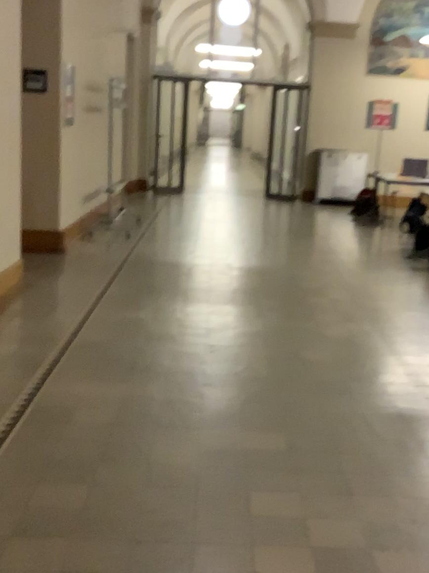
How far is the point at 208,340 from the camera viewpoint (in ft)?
16.0

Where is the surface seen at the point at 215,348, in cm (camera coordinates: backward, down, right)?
(-475, 37, 1)

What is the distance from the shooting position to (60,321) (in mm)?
5035

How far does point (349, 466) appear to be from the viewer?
3256mm

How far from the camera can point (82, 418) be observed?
142 inches

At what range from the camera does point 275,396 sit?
403 cm

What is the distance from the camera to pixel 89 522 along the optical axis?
2.70 metres

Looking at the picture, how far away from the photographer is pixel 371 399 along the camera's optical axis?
4.06 meters

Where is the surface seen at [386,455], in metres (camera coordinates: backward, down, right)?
(-3.38, 0.72, 0.74)

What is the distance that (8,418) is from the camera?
353cm

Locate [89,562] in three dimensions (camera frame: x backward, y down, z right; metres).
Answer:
(-2.46, 0.85, -0.38)

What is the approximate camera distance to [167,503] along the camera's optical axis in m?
2.86
